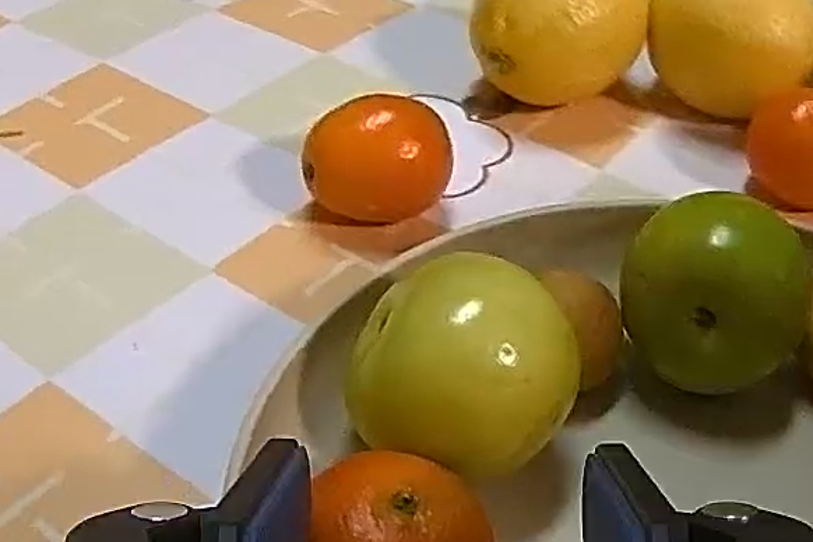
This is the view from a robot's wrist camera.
distance from camera to the green apple @ x=464, y=356: 19.6 cm
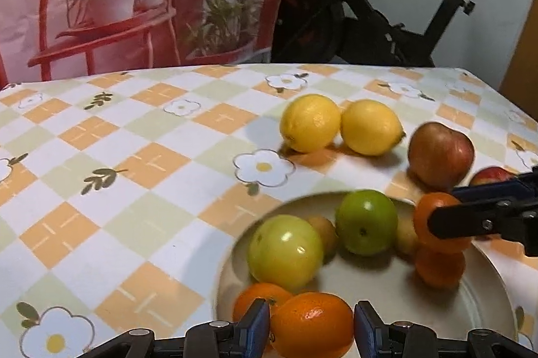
distance from camera to the exercise bike @ x=315, y=30: 132.1 cm
